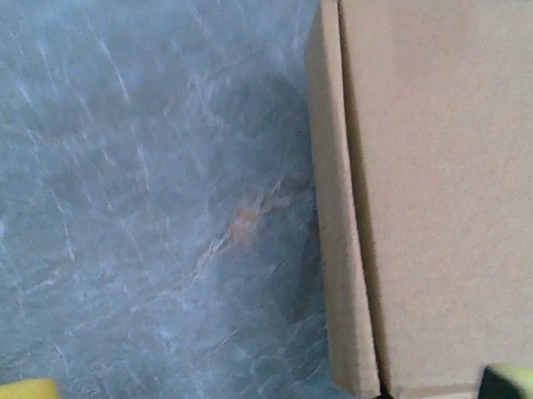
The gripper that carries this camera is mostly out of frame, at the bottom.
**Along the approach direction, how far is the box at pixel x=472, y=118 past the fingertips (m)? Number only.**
0.089

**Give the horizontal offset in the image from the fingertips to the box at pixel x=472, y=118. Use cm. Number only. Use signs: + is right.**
7.2

